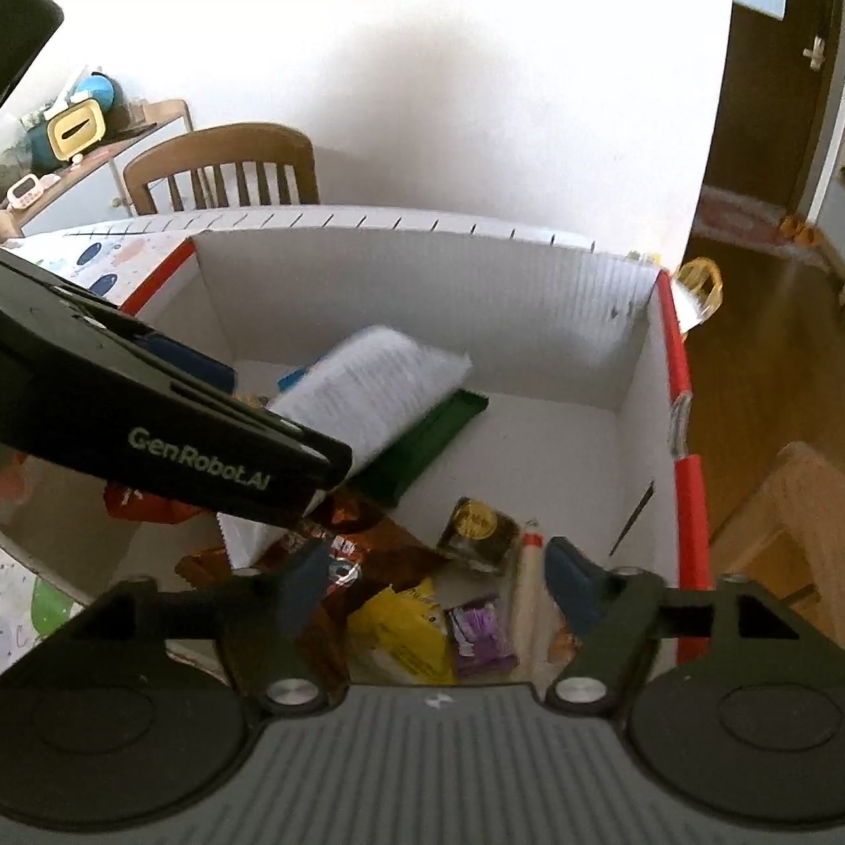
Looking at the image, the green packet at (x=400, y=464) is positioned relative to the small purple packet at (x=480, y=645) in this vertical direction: up.
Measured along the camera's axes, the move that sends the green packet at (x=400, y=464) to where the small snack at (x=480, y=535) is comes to 39 mm right, 29 mm down and 42 mm back.
